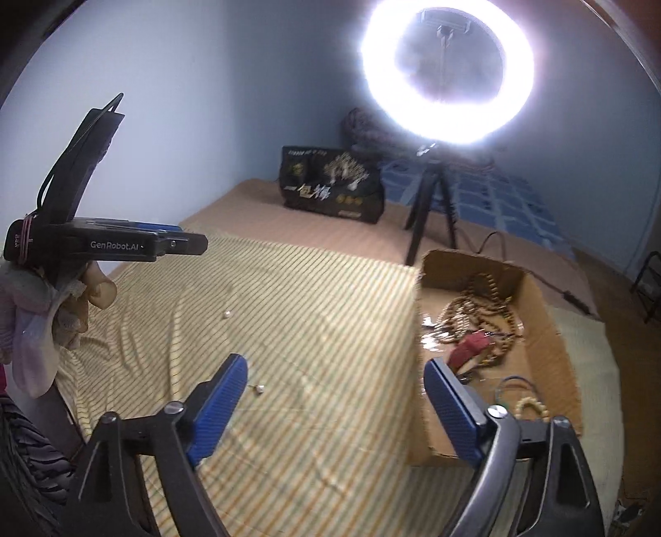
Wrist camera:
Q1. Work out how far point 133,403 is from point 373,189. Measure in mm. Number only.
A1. 534

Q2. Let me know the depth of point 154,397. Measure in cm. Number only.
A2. 21.9

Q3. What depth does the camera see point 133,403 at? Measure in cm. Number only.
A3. 20.6

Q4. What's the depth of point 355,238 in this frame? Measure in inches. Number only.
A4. 19.0

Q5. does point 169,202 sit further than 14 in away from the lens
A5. yes

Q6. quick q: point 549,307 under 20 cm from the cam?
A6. no

